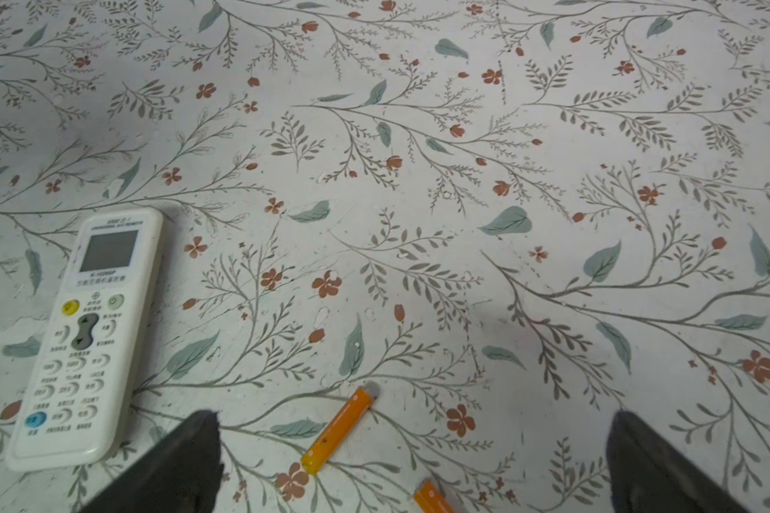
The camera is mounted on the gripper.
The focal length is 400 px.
<question>Compute the lateral displacement of the remote control near (x=77, y=396) from the center of the fingertips. (in metres)</question>
<answer>left: 0.170 metres</answer>
